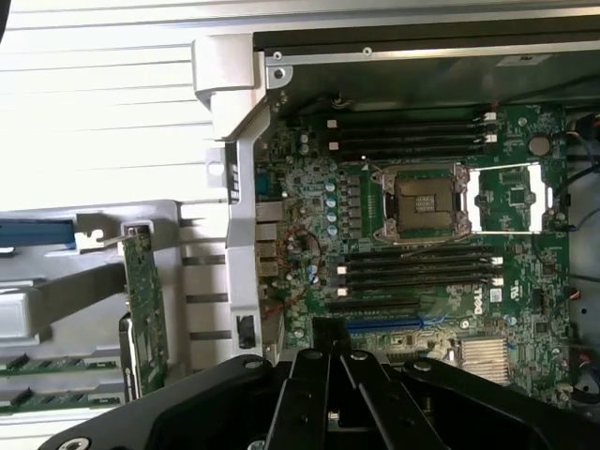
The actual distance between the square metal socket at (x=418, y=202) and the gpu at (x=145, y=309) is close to 26.8 cm.
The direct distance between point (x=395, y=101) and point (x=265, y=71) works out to 17.0 cm.
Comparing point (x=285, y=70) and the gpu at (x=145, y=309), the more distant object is the gpu at (x=145, y=309).
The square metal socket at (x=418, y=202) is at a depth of 35.4 cm.
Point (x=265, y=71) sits 20.5 cm from the camera.
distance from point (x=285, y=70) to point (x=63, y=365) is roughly 35.3 cm
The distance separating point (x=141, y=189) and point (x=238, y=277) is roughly 22.3 cm.
